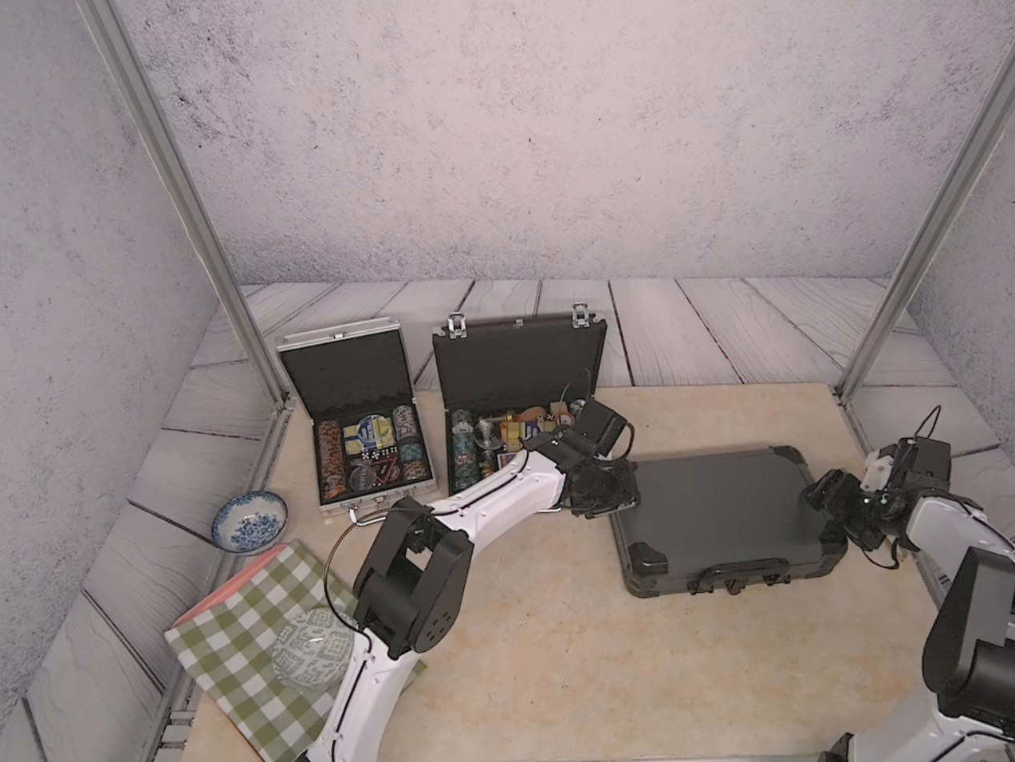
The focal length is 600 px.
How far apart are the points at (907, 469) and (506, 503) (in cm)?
52.0
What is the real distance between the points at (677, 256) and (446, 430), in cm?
51.8
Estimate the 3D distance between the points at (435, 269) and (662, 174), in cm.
40.9
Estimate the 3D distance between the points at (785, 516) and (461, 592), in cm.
61.1
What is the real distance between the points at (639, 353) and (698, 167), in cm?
37.1
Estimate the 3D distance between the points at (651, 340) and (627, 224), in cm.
25.4
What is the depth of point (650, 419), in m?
1.193
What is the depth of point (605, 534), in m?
1.014
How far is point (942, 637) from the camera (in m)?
0.531
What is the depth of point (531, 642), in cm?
90.0
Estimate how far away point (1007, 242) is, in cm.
85.3
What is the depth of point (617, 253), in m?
1.042
